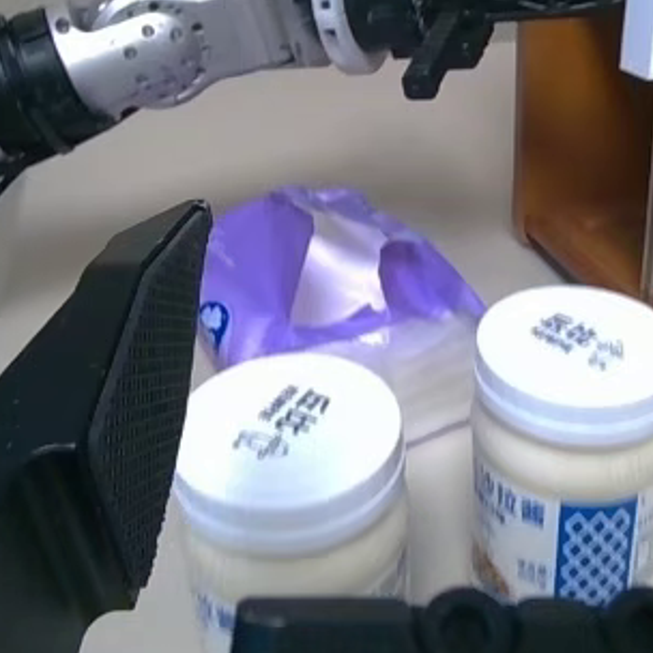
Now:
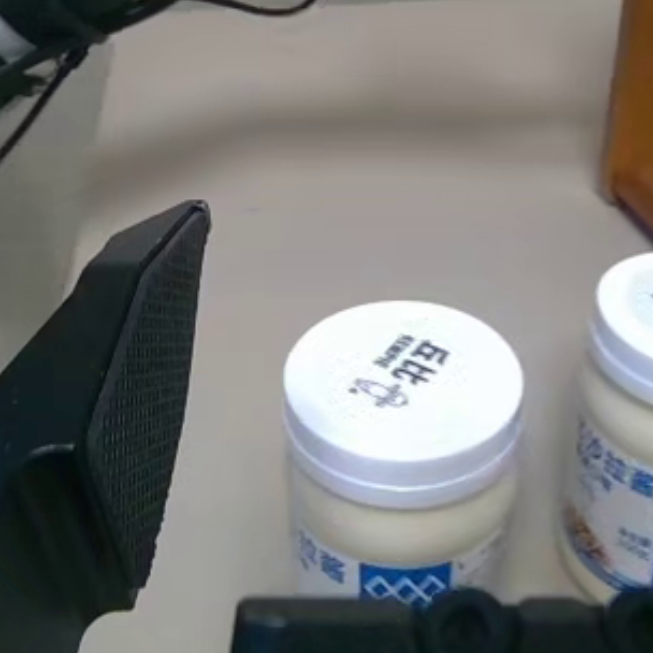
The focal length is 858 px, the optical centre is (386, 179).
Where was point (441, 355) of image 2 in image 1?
[323, 402]
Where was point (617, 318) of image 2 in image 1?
[494, 354]
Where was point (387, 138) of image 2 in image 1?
hidden
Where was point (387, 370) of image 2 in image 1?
[271, 422]
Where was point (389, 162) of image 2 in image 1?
hidden
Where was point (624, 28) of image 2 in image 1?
[519, 77]
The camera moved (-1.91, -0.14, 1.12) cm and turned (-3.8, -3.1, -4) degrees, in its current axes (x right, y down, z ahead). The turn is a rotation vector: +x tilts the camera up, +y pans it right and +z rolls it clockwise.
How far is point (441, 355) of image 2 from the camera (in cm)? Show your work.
Same point in image 1: (323, 402)
Lens distortion: small
Corrected for the turn = (323, 402) rotated by (3.8, 3.1, 4) degrees = (357, 338)
Shift in x = 357 - 441 = -84 px
Pixels from centre = 357 - 386 = -29 px
Depth = (focal length * move right - pixels from centre * move ahead) / shift = (858 * (-1.91) - (-29) * 1.12) / (-84) = (-1638.78 - (-32.48)) / (-84) = -1606.3 / (-84) = 19.1 cm
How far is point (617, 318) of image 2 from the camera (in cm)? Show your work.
Same point in image 1: (494, 354)
Lens distortion: small
Corrected for the turn = (494, 354) rotated by (3.8, 3.1, 4) degrees = (529, 305)
Shift in x = 529 - 617 = -88 px
Pixels from centre = 529 - 386 = 143 px
Depth = (focal length * move right - pixels from centre * move ahead) / shift = (858 * (-1.91) - 143 * 1.12) / (-88) = (-1638.78 - 160.16) / (-88) = -1798.94 / (-88) = 20.4 cm
